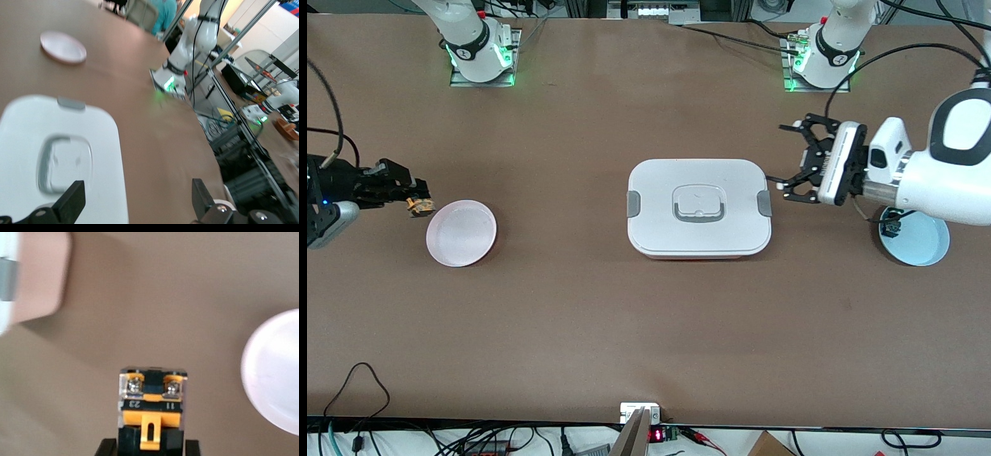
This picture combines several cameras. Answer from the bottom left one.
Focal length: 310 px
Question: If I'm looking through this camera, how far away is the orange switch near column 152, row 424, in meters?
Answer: 0.132 m

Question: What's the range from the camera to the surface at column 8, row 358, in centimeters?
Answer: 78.8 cm

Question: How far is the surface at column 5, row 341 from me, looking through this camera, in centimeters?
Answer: 78.2 cm

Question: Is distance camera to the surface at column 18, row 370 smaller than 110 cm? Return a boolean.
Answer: true

